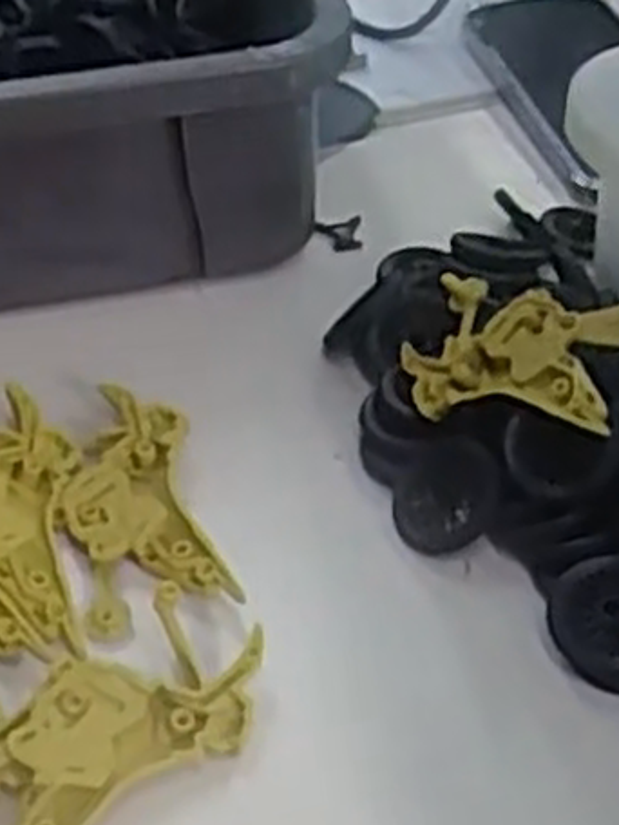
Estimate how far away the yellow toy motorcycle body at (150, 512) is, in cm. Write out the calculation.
Edges: (102, 385), (244, 600)
Physical span ≈ 8.3 cm
Span in pixels = √((244 − 102)² + (600 − 385)²) = 258 px
Focal length ≈ 1380 px
Distance from the camera = focal length × physical span ÷ span in pixels = 1380 × 8.3 ÷ 258 = 44.4 cm
